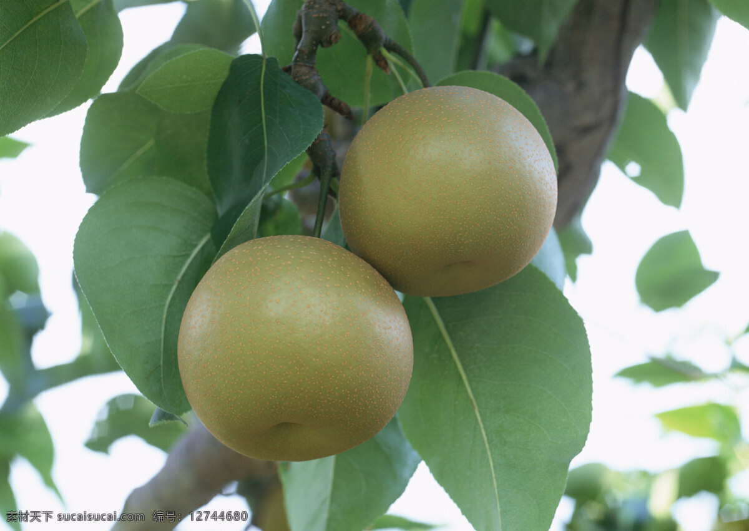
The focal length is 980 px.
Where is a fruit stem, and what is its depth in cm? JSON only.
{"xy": [322, 201], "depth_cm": 35.6}
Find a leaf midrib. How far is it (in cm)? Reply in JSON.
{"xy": [469, 393], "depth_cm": 38.6}
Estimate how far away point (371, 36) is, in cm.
38.5
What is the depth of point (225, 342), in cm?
30.5
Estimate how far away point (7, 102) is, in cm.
36.7
